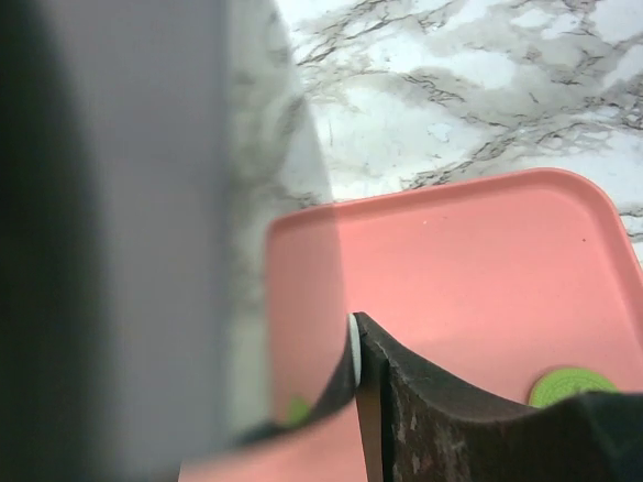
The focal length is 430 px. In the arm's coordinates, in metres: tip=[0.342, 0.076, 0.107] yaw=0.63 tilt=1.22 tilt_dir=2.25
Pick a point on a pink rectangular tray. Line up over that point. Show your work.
Pink rectangular tray: pixel (505, 277)
Spot straight below the gripper: (307, 360)
Offset right in the picture ≈ 0.109 m
Offset up in the picture ≈ 0.041 m
Picture right, in the arm's axes = (cos(yaw), sin(yaw)) = (cos(0.63), sin(0.63)) = (0.808, 0.589)
Picture up, in the arm's axes = (-sin(yaw), cos(yaw)) = (-0.589, 0.808)
Move = offset right × picture right + offset up × picture up = 0.109 × (0.808, 0.589) + 0.041 × (-0.589, 0.808) = (0.064, 0.097) m
New position = tip + move = (0.342, 0.076) + (0.064, 0.097) = (0.406, 0.173) m
Distance to move = √(0.064² + 0.097²) = 0.116 m
Lined up before the move (within 0.02 m)? 0.116 ≥ 0.02, so no
